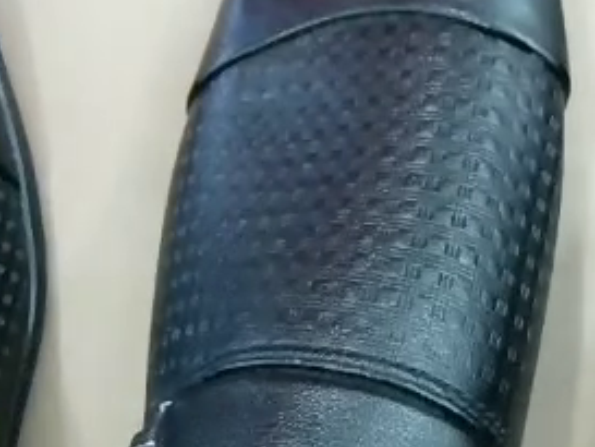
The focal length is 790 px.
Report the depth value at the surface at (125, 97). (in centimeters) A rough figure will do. 21 cm
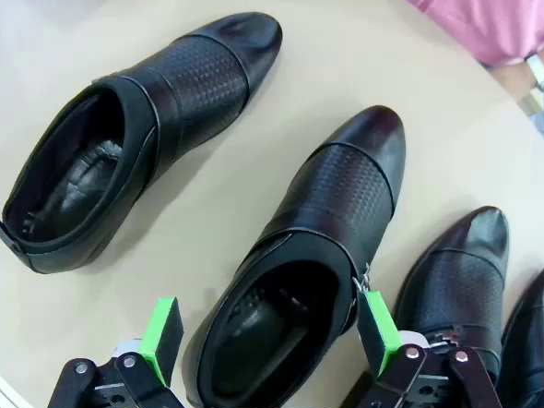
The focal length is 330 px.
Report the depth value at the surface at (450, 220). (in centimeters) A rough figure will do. 30 cm
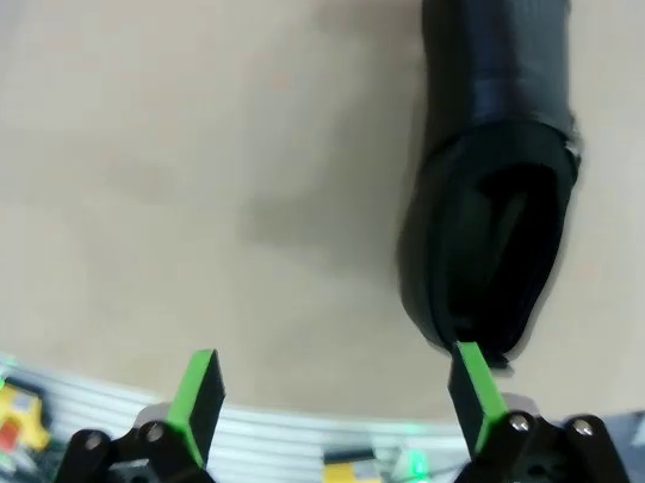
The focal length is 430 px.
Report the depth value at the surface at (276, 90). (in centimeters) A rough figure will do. 23 cm
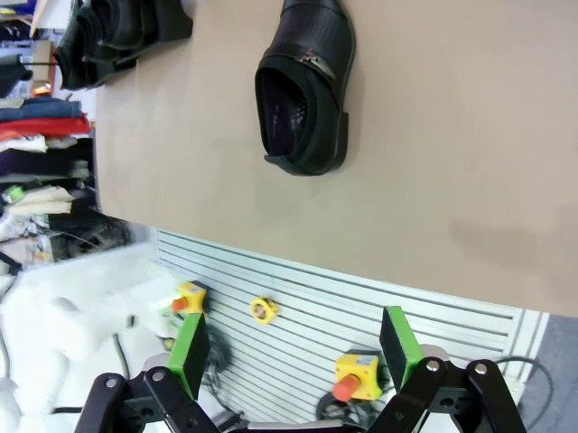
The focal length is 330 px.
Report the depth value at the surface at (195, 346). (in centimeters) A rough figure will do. 12 cm
